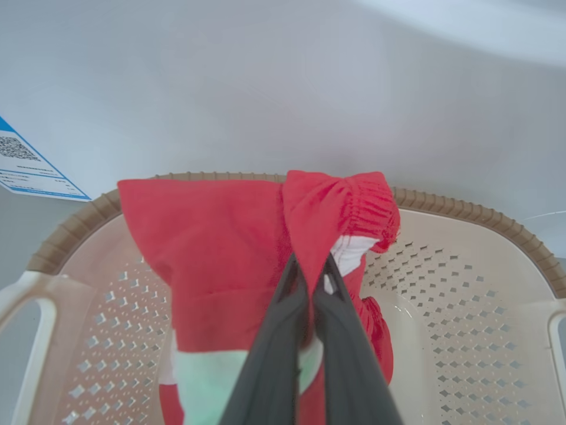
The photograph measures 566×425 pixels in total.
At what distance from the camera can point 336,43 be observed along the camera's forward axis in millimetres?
114

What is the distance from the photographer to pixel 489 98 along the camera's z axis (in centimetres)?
12.9

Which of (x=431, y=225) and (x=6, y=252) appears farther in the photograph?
(x=6, y=252)

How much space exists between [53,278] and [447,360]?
0.262 meters

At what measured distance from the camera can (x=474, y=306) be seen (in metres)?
0.194

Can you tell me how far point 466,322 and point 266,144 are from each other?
19.3 centimetres

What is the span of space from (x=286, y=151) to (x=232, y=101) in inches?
1.94

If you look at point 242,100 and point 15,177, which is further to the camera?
point 15,177

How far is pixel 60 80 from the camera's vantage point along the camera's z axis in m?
0.147

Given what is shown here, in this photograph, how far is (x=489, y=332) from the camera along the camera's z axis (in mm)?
184

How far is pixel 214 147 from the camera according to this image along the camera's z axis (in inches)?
7.56

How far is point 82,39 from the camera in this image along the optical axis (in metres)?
0.124

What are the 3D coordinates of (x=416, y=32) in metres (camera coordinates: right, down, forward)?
(0.052, -0.071, 0.105)

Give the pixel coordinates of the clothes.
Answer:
(220,247)

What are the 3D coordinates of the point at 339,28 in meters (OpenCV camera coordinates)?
(0.021, -0.071, 0.107)

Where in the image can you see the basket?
(473, 208)

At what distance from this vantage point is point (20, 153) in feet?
0.700

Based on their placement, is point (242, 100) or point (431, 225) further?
point (431, 225)

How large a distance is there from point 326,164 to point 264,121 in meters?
0.056
